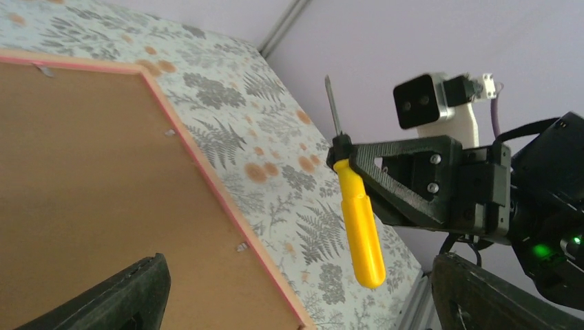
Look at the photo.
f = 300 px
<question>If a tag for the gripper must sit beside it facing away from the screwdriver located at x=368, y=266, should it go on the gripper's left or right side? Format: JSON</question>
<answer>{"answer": "left"}</answer>
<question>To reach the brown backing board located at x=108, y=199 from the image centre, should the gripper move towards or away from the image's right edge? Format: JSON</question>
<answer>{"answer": "away from"}</answer>
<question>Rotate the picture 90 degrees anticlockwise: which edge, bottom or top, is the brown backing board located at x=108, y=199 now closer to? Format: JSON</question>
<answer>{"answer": "bottom"}</answer>
